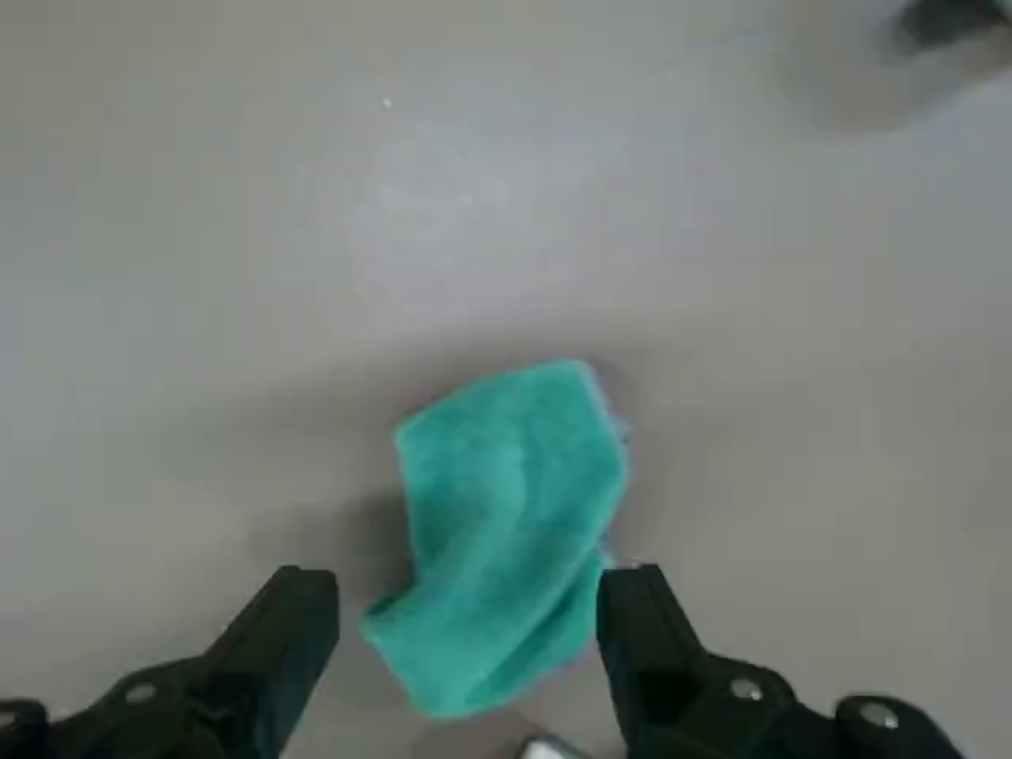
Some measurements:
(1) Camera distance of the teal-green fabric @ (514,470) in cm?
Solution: ~25.1 cm
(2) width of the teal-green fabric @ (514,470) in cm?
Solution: ~8.3 cm
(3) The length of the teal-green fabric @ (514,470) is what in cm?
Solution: ~14.6 cm
